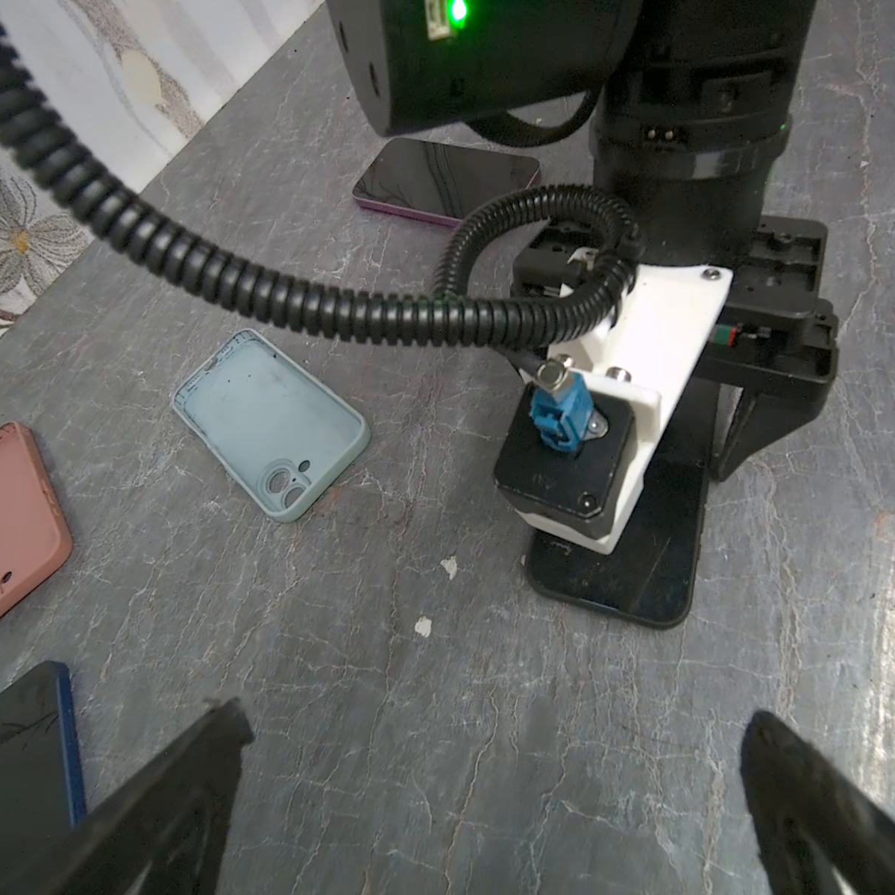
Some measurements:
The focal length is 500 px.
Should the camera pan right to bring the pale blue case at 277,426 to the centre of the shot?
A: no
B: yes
A: no
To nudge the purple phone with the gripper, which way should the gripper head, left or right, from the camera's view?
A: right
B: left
B: left
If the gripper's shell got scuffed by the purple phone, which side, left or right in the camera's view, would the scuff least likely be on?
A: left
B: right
B: right
